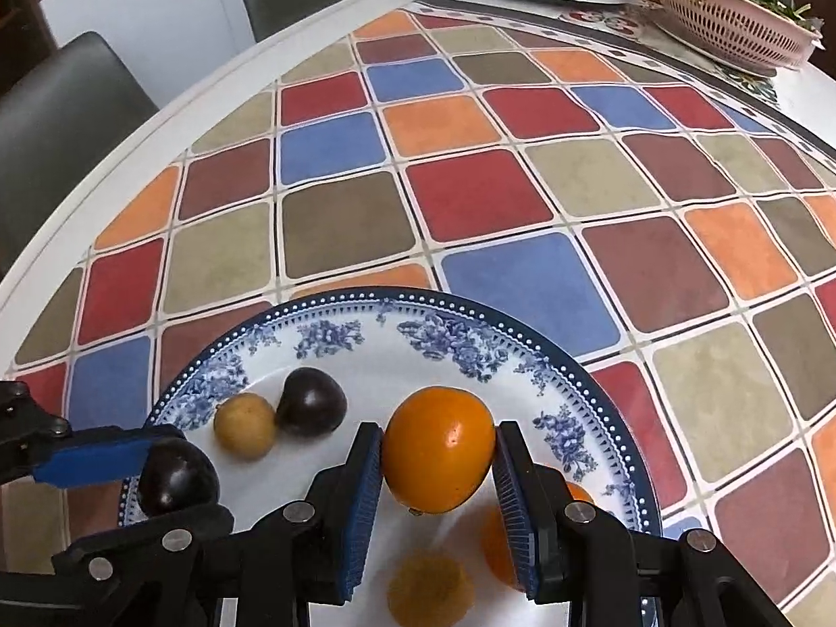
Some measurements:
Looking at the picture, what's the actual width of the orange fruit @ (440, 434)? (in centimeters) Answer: approx. 3.0 cm
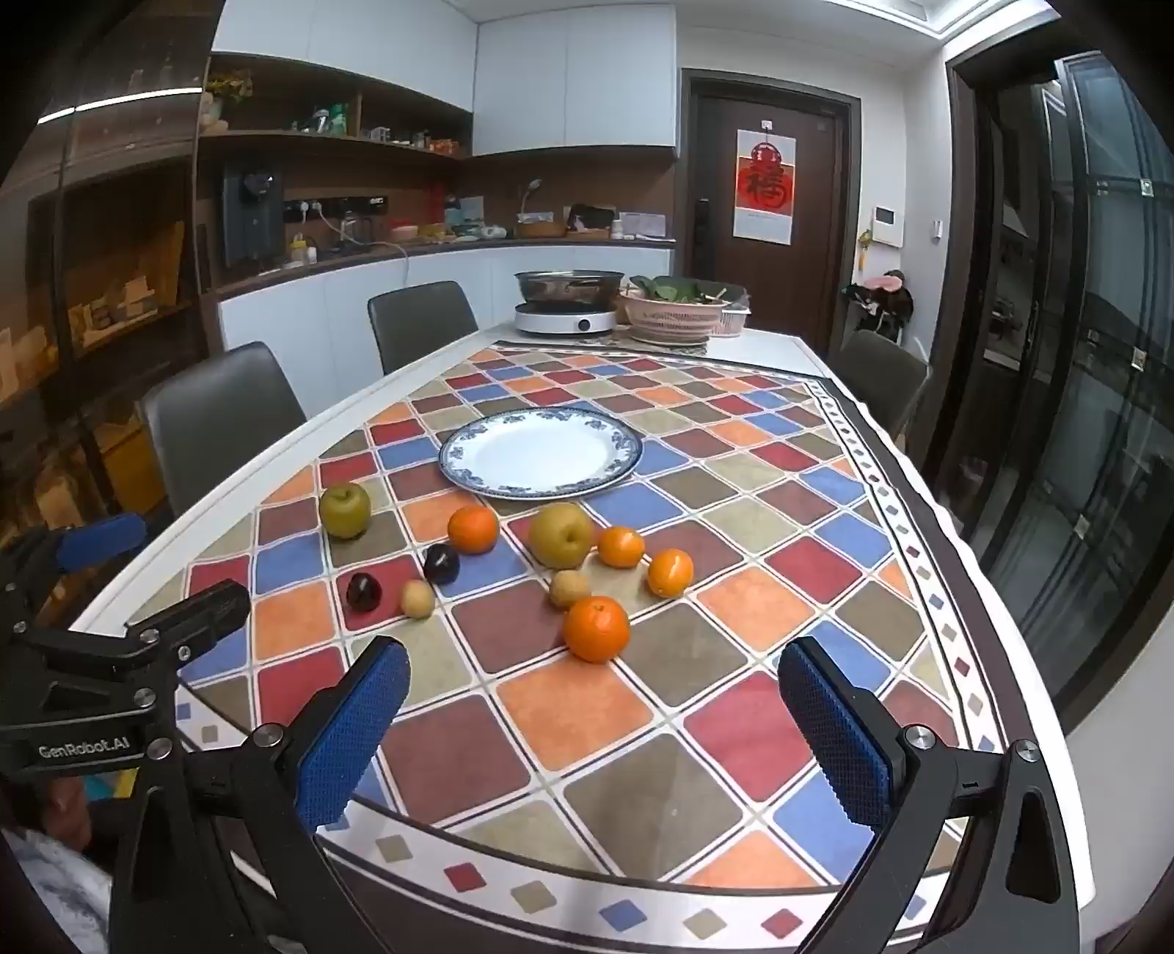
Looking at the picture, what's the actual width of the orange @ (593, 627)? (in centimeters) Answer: approx. 3.9 cm
